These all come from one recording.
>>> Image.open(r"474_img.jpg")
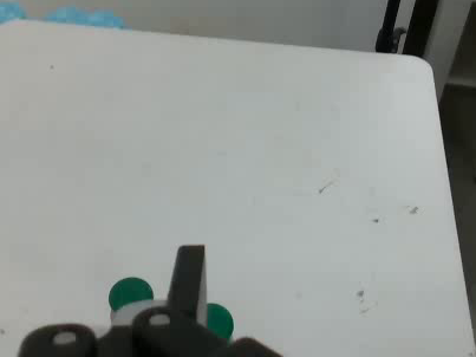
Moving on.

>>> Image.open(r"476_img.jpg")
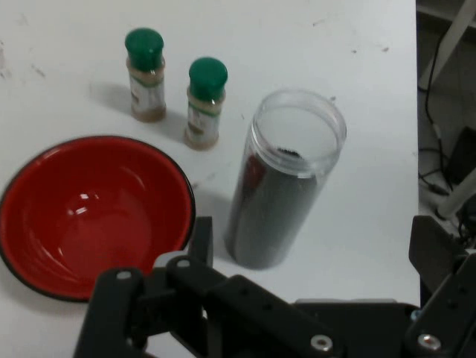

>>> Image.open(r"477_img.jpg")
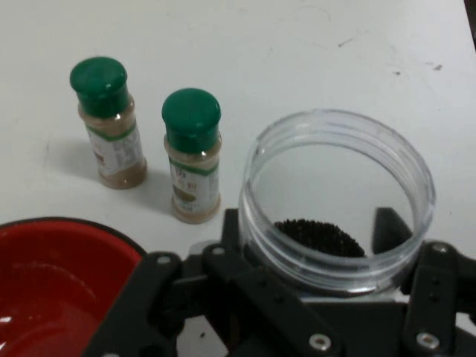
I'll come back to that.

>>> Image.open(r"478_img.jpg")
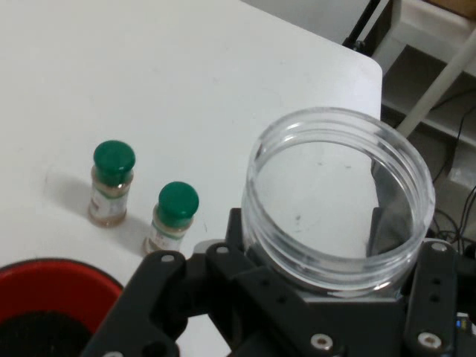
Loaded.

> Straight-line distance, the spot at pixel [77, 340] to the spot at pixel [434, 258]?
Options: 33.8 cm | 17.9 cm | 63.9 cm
33.8 cm
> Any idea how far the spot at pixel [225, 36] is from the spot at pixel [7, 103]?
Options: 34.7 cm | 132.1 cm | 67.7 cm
34.7 cm
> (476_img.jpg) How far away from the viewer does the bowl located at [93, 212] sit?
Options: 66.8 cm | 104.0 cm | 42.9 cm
42.9 cm
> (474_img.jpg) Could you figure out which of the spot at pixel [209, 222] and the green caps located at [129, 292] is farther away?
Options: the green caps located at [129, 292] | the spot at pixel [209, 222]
the spot at pixel [209, 222]
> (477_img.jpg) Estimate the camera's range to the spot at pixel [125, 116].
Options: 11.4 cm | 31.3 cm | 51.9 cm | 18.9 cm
31.3 cm
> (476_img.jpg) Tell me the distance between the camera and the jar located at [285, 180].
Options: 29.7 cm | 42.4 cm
29.7 cm
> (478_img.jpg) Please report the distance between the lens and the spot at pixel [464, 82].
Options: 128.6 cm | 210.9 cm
128.6 cm
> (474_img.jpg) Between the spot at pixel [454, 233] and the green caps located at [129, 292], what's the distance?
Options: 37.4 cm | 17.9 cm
37.4 cm
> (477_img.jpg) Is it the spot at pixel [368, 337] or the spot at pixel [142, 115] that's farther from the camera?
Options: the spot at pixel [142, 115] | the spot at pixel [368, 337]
the spot at pixel [142, 115]
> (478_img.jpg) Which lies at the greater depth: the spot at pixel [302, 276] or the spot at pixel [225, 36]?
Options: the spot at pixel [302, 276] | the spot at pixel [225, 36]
the spot at pixel [225, 36]
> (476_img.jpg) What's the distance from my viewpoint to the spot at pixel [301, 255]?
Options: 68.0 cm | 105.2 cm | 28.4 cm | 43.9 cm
43.9 cm
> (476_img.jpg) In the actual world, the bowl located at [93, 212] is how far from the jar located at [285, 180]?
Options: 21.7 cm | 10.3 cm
21.7 cm
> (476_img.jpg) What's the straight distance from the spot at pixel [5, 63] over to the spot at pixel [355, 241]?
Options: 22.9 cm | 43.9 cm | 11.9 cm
43.9 cm
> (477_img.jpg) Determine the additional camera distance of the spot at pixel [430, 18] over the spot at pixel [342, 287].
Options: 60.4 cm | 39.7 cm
39.7 cm
